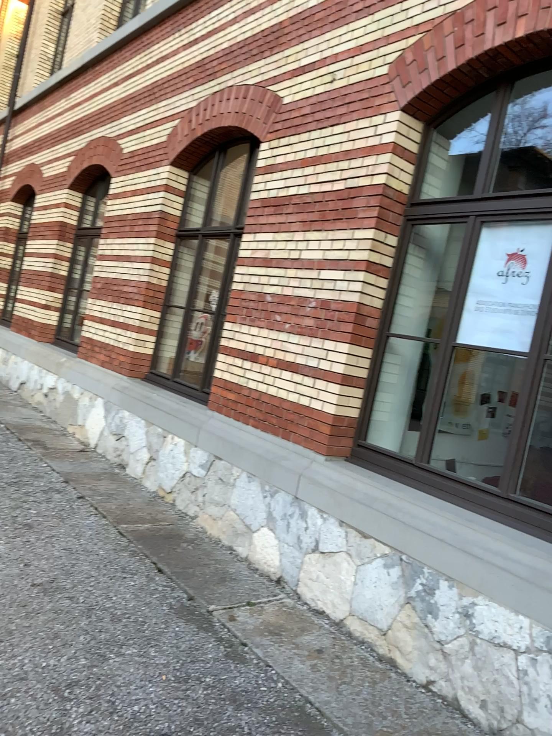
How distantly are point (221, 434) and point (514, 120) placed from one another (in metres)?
3.09

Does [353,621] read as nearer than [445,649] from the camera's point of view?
No

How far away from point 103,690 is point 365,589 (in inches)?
60.2

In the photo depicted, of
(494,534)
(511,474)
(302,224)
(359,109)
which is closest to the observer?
(494,534)

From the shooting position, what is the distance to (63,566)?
147 inches

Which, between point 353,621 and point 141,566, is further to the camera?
point 141,566

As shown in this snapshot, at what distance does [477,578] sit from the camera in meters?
2.97

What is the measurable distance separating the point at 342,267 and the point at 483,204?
991 millimetres

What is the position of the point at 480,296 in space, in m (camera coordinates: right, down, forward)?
(1.24, -0.38, 3.67)

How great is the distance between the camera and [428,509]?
335 centimetres

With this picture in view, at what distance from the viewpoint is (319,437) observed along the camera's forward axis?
4.16 metres

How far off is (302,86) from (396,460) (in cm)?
300

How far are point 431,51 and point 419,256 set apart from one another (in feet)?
4.24

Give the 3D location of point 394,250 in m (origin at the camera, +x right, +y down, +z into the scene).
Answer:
(0.80, -0.74, 4.11)

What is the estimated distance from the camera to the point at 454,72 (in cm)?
371

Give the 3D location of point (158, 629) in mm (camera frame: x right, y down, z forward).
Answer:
(-612, 1413, 3189)

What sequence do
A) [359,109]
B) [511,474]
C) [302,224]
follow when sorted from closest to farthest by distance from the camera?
[511,474] < [359,109] < [302,224]

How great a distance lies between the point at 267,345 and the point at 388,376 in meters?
0.95

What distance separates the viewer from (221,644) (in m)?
3.16

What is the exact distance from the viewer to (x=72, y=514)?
464 cm

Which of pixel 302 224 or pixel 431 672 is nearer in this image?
pixel 431 672

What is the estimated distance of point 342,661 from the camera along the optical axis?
3.18 meters

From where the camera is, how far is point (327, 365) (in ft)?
13.8
